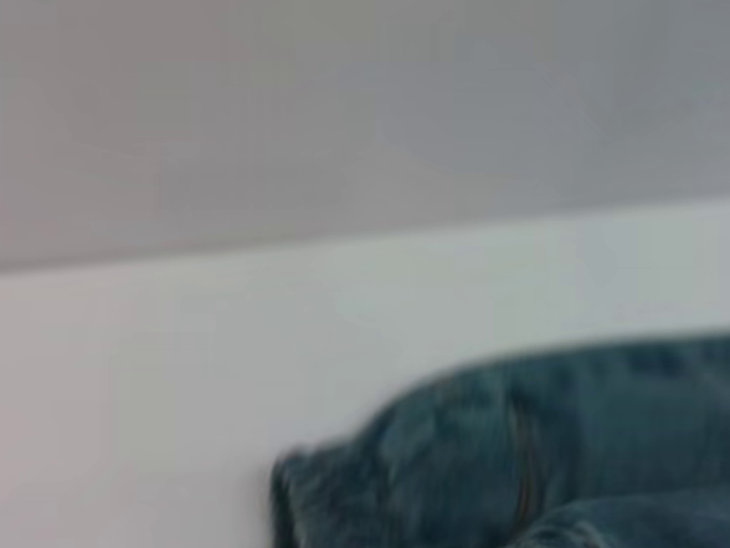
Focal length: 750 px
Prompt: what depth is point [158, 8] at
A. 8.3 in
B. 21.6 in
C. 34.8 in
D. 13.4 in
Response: D. 13.4 in

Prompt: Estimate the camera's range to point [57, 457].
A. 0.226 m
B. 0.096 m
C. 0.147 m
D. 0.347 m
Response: D. 0.347 m

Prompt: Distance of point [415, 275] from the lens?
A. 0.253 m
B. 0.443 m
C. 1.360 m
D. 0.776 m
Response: B. 0.443 m

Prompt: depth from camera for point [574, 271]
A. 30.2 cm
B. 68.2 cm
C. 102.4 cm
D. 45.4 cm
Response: D. 45.4 cm

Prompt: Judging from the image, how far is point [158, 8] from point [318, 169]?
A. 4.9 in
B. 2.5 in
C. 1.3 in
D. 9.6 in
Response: A. 4.9 in

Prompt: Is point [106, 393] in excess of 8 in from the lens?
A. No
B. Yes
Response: B. Yes

